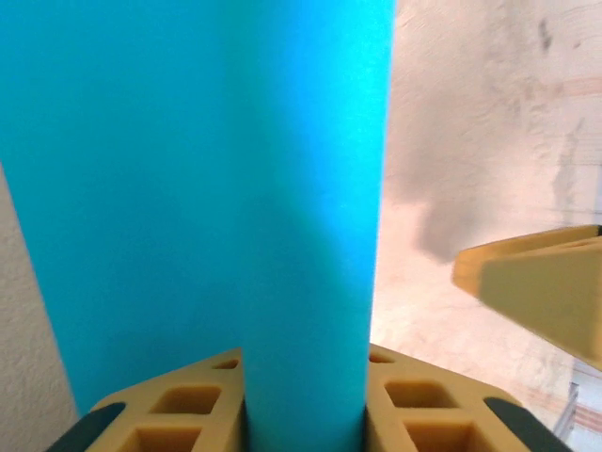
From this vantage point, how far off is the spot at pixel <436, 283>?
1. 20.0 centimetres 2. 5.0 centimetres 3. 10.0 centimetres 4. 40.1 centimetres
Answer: 1
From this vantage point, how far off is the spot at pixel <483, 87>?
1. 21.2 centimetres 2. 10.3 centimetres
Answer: 1
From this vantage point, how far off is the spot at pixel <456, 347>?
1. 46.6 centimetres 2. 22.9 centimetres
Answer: 2
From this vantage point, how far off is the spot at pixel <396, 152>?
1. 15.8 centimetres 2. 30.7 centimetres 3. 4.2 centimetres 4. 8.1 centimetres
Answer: 1
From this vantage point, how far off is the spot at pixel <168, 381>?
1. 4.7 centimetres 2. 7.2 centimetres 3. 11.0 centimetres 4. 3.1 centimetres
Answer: 2
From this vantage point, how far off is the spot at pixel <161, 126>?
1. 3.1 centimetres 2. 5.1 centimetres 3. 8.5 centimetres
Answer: 3
